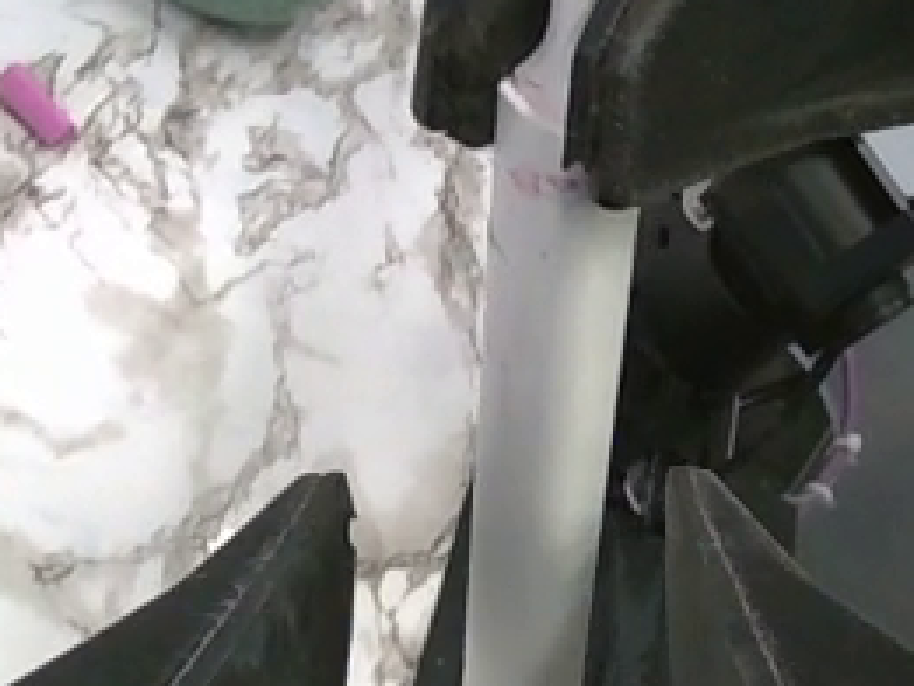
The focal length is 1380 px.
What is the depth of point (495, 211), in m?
0.12
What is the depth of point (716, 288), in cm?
58.1
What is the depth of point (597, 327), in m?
0.12
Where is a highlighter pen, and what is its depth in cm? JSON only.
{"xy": [562, 250], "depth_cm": 11.2}
